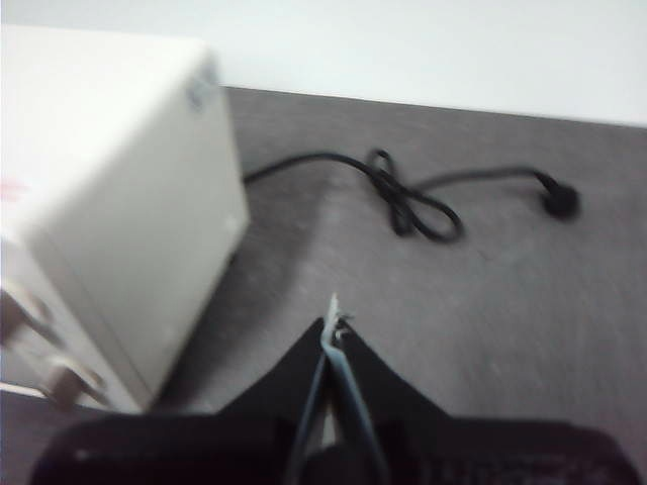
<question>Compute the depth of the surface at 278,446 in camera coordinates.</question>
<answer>6.2 cm</answer>
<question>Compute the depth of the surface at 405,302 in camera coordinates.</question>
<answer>39.9 cm</answer>
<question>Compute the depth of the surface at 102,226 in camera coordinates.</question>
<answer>22.8 cm</answer>
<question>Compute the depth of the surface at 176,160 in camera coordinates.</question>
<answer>28.5 cm</answer>
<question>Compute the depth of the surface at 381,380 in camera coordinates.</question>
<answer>9.2 cm</answer>
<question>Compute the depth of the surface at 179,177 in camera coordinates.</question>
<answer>29.2 cm</answer>
